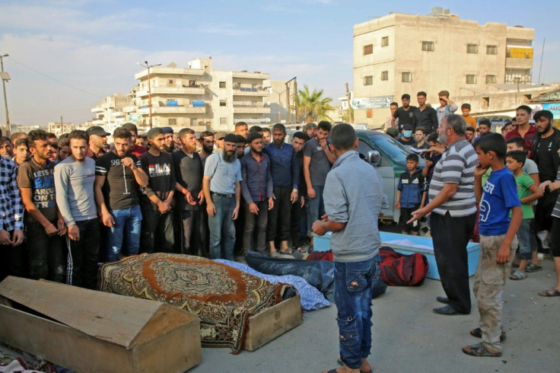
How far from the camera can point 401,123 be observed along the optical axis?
11672 mm

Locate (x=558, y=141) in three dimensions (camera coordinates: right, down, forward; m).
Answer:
(4.51, -0.72, 7.01)

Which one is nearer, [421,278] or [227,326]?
[227,326]

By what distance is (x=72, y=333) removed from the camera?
3789mm

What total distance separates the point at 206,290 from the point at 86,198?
2141 mm

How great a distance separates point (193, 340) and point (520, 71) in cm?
6307

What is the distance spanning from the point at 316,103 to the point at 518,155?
57.1 metres

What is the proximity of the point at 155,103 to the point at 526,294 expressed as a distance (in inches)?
2820

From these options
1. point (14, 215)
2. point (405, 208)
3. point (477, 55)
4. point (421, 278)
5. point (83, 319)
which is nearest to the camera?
point (83, 319)

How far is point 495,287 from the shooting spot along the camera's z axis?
399cm

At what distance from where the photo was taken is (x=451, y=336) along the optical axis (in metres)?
4.50

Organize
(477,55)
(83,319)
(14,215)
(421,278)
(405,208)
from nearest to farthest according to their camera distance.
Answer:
1. (83,319)
2. (14,215)
3. (421,278)
4. (405,208)
5. (477,55)

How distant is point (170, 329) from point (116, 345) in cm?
44

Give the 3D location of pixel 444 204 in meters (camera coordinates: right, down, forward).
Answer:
(1.82, 0.20, 4.79)

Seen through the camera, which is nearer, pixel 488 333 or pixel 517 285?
pixel 488 333

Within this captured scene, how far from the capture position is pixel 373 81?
49625 mm

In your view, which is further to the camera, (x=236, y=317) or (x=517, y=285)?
(x=517, y=285)

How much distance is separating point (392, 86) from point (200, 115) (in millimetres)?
37865

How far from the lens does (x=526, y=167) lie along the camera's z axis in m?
6.65

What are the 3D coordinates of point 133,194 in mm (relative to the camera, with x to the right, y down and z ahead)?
(-2089, 114, 6176)

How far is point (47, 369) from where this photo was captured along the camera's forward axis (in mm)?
3832

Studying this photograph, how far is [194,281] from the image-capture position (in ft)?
15.8

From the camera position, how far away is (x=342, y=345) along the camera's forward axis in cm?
350
